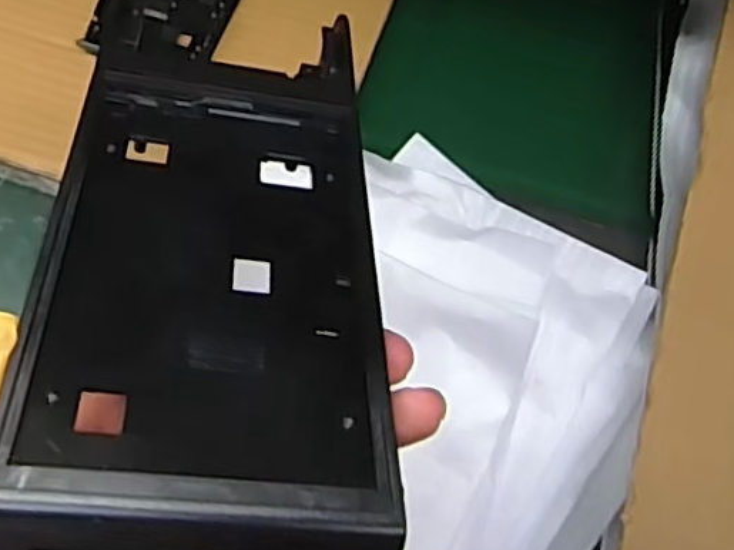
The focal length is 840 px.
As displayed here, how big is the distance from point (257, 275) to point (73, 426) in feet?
0.185

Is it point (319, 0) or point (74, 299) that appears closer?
point (74, 299)

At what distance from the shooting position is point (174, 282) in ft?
0.610

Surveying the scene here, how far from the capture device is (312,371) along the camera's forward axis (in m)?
0.177

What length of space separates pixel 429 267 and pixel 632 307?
0.095 meters

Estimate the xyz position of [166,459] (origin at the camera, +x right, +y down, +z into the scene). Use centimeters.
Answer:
(-3.8, 3.5, 15.8)

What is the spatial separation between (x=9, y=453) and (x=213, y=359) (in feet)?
0.144

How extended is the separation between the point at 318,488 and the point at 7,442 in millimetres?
57

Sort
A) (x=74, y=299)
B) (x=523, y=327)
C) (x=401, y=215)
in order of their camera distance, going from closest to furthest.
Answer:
(x=74, y=299) → (x=523, y=327) → (x=401, y=215)

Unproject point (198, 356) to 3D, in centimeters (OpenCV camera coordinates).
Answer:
(-3.5, 1.7, 17.5)

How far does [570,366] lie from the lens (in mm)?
400

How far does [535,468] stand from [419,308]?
0.304 feet

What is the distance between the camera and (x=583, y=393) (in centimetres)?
40.1

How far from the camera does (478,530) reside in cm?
39.2

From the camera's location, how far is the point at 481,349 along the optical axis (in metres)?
0.376

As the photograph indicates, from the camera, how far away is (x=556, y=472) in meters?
0.401

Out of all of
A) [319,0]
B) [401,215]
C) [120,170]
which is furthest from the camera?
[319,0]

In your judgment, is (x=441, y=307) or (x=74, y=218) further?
(x=441, y=307)

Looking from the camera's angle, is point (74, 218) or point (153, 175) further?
point (153, 175)

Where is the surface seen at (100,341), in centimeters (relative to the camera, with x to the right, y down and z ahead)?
(-5.5, 1.4, 17.0)

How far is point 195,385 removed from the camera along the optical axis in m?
0.170

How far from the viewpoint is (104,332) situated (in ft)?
0.563

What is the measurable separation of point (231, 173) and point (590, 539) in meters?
0.275
